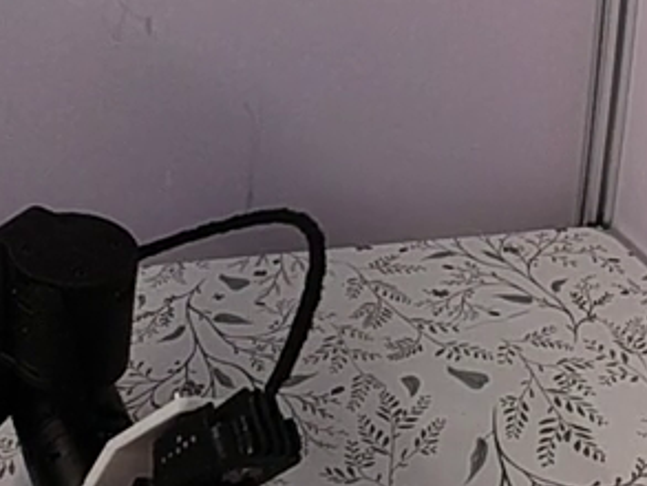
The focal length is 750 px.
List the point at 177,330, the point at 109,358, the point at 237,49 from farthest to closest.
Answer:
the point at 237,49 → the point at 177,330 → the point at 109,358

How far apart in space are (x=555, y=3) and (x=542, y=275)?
26.7cm

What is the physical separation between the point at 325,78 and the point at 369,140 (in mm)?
74

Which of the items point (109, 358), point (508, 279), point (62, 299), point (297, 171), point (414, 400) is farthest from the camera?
point (297, 171)

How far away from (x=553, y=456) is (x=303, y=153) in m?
0.39

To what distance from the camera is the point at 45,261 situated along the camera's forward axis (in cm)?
29.7

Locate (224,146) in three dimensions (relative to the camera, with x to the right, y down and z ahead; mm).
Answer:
(-93, -89, 696)

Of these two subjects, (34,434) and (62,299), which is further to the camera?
(34,434)

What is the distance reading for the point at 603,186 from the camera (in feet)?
2.43

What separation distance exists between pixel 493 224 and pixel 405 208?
0.318 feet

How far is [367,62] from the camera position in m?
0.68

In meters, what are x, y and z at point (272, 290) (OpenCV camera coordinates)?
(-0.041, 0.038, 0.607)

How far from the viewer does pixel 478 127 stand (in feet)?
2.35

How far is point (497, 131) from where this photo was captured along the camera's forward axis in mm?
721

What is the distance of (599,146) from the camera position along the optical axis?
72.5 cm

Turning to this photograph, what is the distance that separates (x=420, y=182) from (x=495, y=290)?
17.6cm

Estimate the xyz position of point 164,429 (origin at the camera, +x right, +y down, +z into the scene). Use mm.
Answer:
(-56, 64, 254)

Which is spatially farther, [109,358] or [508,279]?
[508,279]

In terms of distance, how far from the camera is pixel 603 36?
68.2cm

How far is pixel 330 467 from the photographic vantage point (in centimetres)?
41.3

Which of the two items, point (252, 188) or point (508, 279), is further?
point (252, 188)

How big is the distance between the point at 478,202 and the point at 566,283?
0.17 metres

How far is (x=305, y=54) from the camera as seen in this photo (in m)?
0.67
